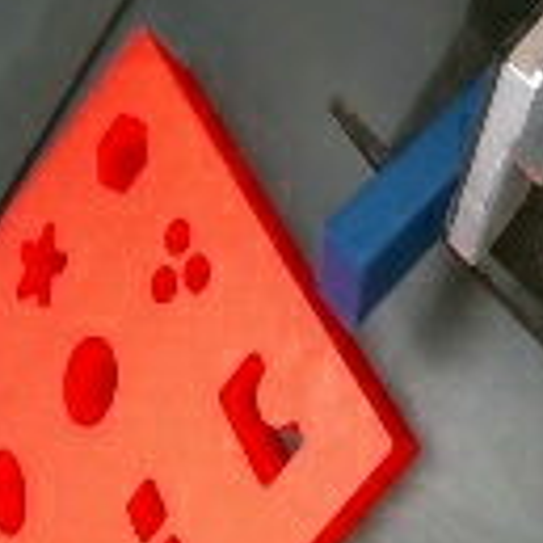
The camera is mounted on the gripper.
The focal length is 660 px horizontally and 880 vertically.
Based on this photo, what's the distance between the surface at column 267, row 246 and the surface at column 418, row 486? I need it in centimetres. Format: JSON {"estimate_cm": 11.3}
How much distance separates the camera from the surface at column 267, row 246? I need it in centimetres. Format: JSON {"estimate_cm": 32.3}
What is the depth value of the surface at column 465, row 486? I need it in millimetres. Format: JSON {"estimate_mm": 316}
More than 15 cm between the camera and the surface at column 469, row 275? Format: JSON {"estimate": true}
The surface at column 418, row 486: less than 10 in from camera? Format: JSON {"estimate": false}
